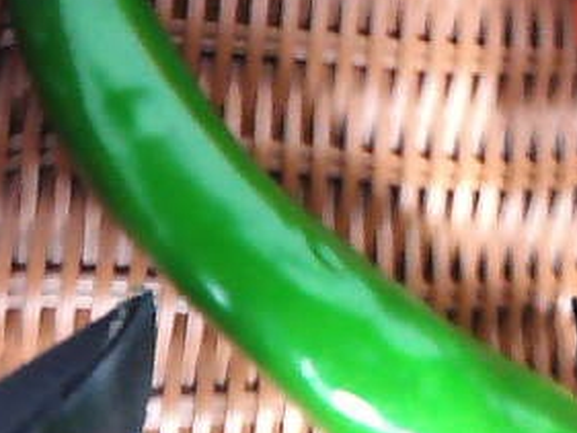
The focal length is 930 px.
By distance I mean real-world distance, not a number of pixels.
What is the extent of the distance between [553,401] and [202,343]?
6.0 cm

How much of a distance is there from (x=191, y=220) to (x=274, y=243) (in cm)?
1.2

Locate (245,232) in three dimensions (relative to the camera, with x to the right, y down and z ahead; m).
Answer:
(-0.006, 0.002, 0.138)

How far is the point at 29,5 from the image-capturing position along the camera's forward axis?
13.7cm

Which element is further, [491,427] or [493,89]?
[493,89]

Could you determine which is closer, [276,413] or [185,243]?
[185,243]

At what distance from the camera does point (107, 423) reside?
0.116 m

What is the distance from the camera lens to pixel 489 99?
170 millimetres

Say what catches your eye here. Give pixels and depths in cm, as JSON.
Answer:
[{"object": "pepper", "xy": [237, 234], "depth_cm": 13.8}]

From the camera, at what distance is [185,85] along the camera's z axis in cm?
13.9

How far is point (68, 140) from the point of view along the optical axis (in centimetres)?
14.1

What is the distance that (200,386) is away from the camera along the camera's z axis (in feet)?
0.552

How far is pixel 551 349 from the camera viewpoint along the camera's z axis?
7.03 inches

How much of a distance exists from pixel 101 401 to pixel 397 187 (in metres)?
0.075

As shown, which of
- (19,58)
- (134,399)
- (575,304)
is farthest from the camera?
(575,304)

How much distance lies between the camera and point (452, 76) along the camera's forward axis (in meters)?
0.168

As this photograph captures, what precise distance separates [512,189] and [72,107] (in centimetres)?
8.2

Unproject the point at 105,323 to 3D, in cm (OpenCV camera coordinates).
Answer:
(-2.3, 1.3, 12.3)
